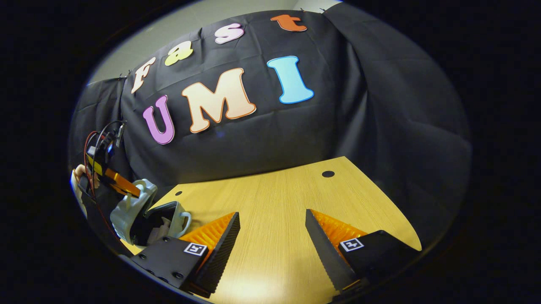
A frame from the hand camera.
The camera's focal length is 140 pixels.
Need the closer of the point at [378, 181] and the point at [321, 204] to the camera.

the point at [321, 204]

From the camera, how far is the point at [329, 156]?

711 mm

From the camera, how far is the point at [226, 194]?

617 mm

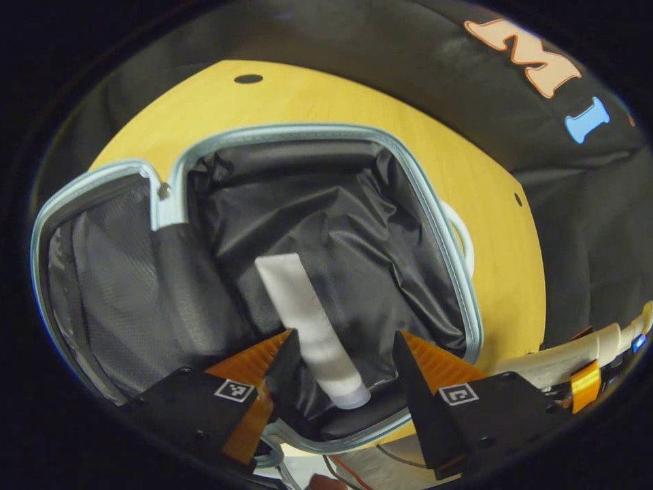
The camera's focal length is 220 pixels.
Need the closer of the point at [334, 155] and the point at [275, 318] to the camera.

the point at [275, 318]

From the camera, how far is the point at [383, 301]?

222 mm

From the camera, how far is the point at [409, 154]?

208 mm

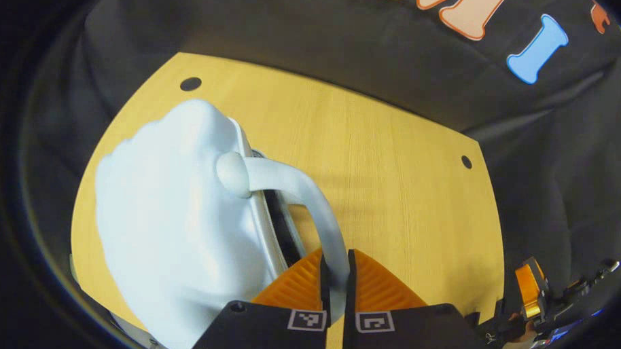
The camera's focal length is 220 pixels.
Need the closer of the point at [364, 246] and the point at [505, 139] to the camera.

the point at [364, 246]

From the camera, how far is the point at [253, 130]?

457 mm

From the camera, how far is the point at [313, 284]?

103 mm

